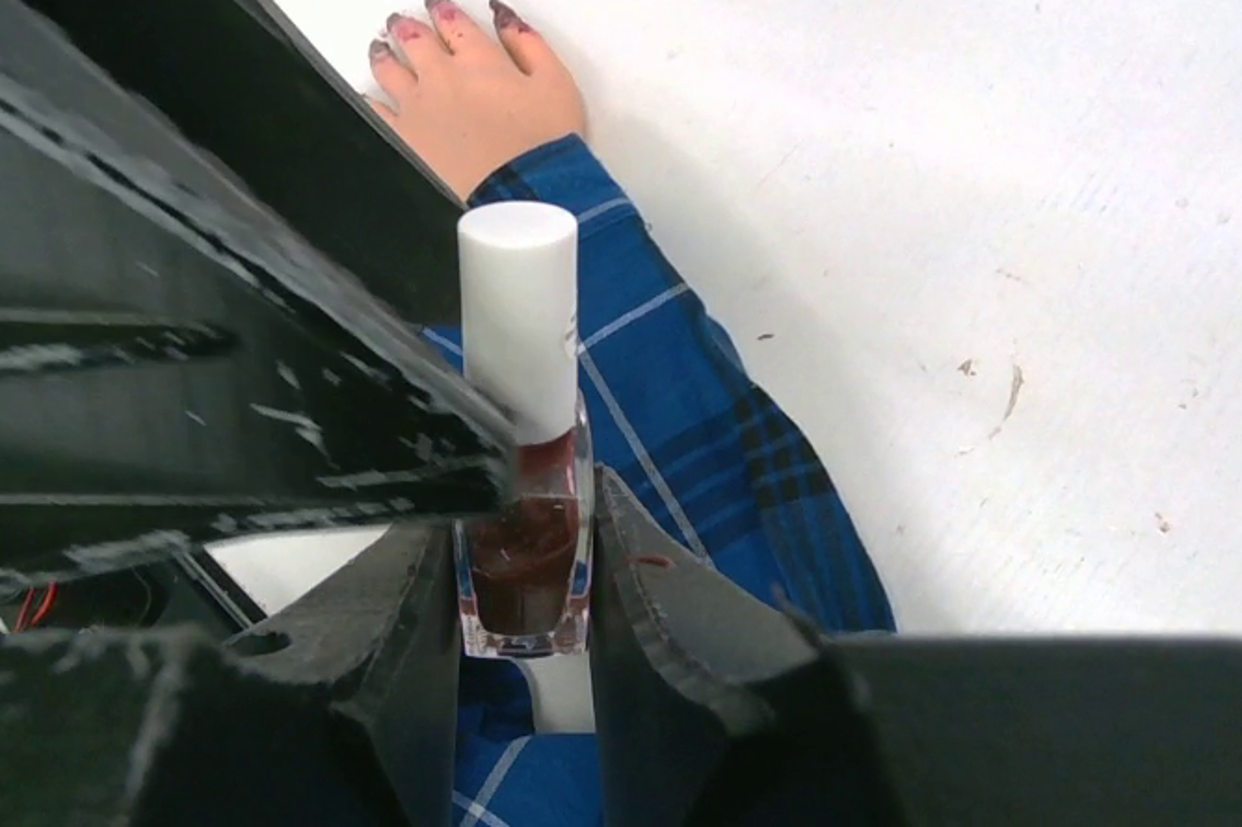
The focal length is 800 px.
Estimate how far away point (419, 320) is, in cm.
13.7
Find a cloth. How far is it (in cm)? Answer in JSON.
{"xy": [700, 441], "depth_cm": 25.8}
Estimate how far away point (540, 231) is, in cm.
10.0
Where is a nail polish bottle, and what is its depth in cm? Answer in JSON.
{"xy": [525, 547], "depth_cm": 11.1}
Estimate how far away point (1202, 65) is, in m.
0.273
